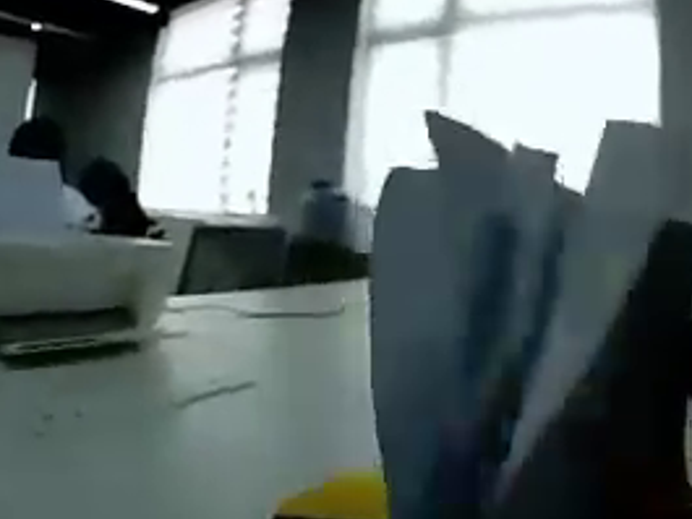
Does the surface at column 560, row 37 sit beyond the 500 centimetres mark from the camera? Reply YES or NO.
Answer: NO.
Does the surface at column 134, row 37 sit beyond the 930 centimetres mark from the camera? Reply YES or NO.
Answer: NO.
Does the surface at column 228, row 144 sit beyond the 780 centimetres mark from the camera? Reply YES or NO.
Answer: NO.
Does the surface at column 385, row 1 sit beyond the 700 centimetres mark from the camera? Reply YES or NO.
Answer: NO.
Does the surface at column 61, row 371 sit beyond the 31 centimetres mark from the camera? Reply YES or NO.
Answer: YES.
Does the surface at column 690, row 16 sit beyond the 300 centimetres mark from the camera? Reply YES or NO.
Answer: NO.
